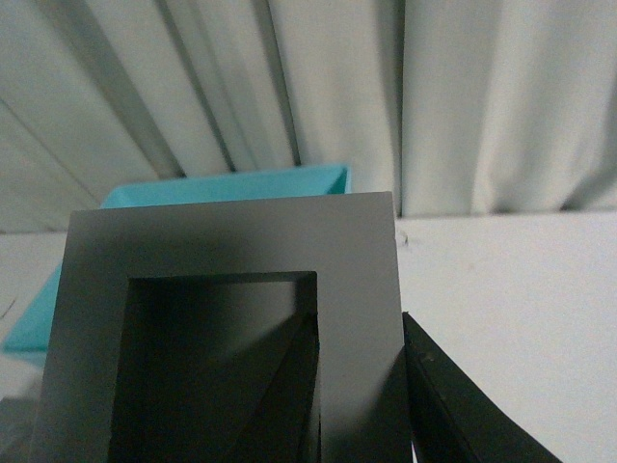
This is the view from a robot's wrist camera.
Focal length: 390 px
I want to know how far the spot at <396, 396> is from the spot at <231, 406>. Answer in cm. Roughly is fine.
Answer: 4 centimeters
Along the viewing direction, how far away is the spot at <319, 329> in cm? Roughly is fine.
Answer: 9 centimeters
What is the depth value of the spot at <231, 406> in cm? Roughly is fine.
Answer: 10 centimeters
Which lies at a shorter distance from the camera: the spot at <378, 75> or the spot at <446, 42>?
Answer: the spot at <446, 42>
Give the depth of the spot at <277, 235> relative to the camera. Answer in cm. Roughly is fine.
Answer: 10 centimeters
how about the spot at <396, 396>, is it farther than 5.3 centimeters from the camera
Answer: yes
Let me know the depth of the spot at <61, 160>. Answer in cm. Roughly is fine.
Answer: 49 centimeters
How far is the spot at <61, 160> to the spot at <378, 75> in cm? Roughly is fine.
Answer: 41 centimeters
